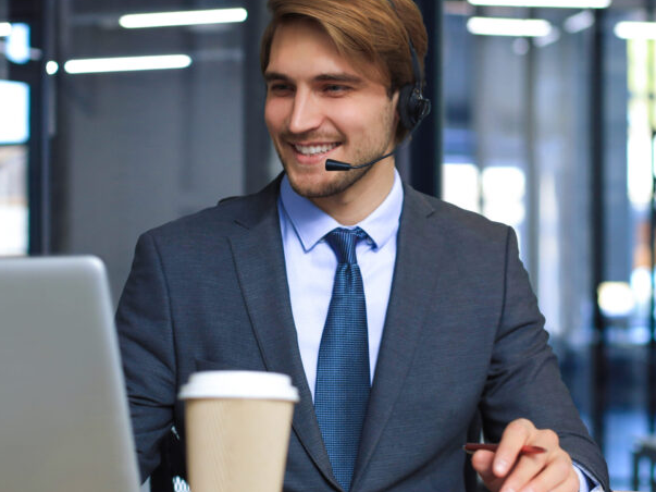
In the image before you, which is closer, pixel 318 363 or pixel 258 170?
pixel 318 363

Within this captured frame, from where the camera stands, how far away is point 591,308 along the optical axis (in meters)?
6.44

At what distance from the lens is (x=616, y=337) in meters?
6.42

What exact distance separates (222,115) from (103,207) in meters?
0.52

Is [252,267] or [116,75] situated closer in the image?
[252,267]

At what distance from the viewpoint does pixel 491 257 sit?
152 centimetres

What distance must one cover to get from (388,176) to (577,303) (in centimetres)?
522

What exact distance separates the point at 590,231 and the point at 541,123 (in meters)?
0.88

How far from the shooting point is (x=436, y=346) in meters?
1.39

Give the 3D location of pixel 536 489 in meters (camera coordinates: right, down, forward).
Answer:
(0.24, 0.27, 1.00)

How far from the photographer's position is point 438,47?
2898 mm

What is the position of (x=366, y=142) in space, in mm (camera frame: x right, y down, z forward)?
(63, -170, 1458)

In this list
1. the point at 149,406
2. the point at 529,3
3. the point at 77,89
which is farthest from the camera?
the point at 529,3

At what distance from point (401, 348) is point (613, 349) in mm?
5503

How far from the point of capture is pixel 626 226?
21.4 feet

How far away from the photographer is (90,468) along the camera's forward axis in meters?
0.70

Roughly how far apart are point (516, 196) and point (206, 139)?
381 cm

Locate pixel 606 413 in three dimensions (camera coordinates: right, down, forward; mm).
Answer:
(2012, 1206, 6373)

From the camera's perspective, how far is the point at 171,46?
10.5 feet

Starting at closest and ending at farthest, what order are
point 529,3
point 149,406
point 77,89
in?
point 149,406 < point 77,89 < point 529,3

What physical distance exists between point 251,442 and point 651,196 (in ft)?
19.4

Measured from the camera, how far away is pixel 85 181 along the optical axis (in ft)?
9.99

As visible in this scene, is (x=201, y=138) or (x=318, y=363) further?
(x=201, y=138)
